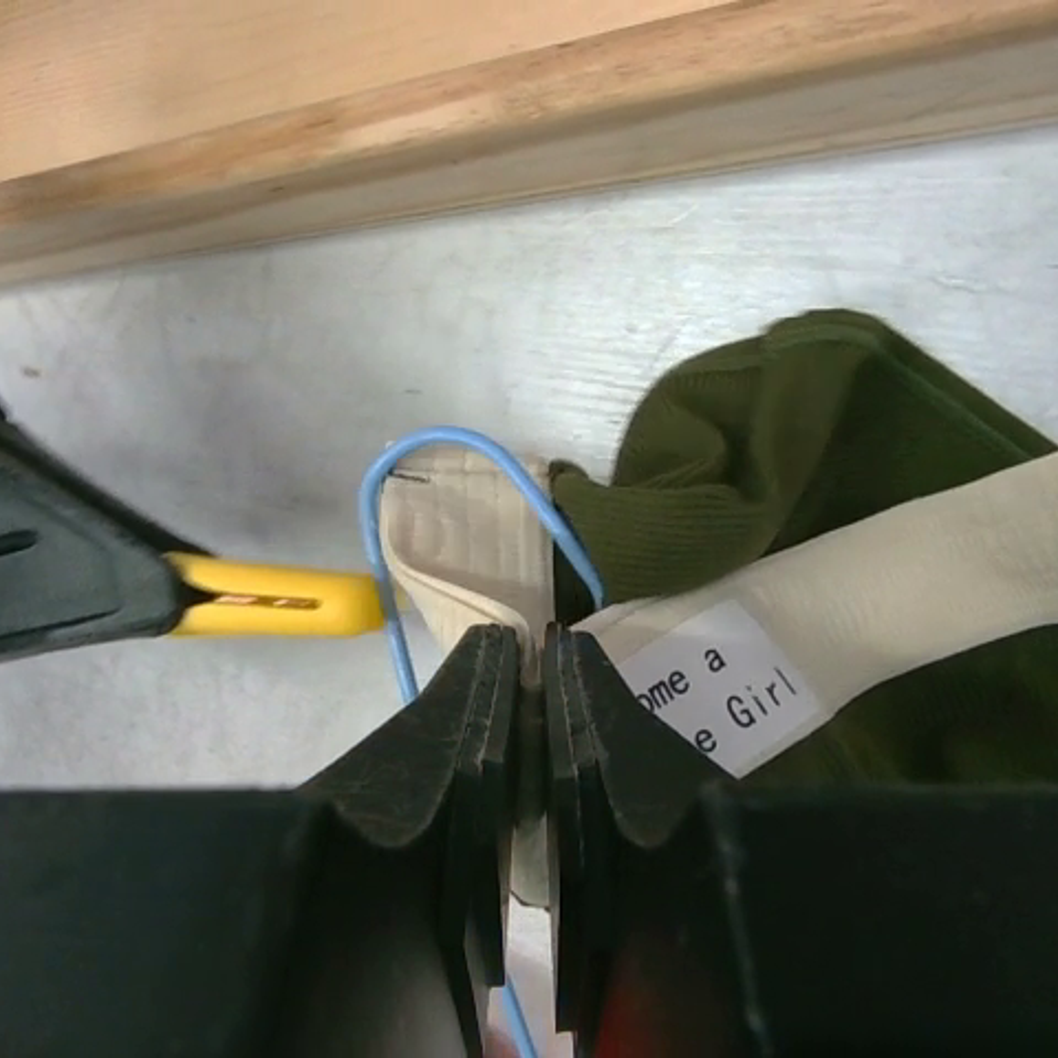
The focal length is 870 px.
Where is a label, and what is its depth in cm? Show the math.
Position in the image: (710, 677)
Edge pixels: (679, 625), (768, 759)
Size in pixels = sqrt((768 - 679)^2 + (759 - 625)^2) = 161 px
Actual size ≈ 3.0 cm
Depth = focal length * actual size / size in pixels = 870 * 3.0 / 161 = 16.2 cm
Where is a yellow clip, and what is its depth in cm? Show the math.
Position in the image: (256, 600)
Edge pixels: (205, 594), (377, 596)
Size in pixels = sqrt((377 - 205)^2 + (596 - 594)^2) = 172 px
Actual size ≈ 3.7 cm
Depth = focal length * actual size / size in pixels = 870 * 3.7 / 172 = 18.7 cm
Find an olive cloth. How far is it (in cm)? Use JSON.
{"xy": [810, 428], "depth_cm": 19.6}
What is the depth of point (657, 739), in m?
0.091
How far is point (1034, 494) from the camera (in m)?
0.188
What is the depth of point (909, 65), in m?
0.168
